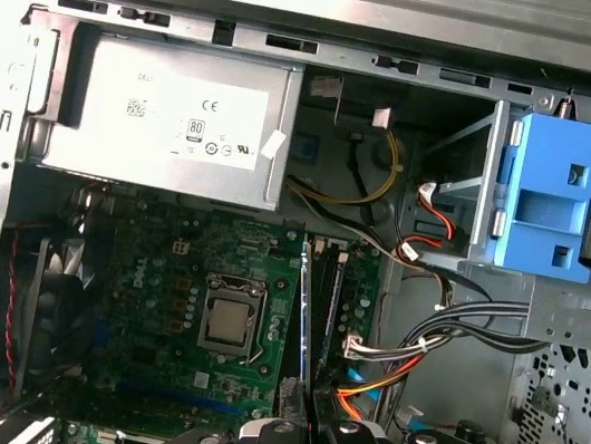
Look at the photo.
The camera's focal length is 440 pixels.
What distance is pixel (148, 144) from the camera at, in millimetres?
Its depth is about 237 mm.
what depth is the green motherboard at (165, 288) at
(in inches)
It's about 14.8 in away.
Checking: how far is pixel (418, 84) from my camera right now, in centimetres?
Around 23.3 cm.
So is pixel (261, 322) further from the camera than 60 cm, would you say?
No
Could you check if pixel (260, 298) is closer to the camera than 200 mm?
No
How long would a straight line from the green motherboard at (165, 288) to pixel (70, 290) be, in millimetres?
103 mm or so.
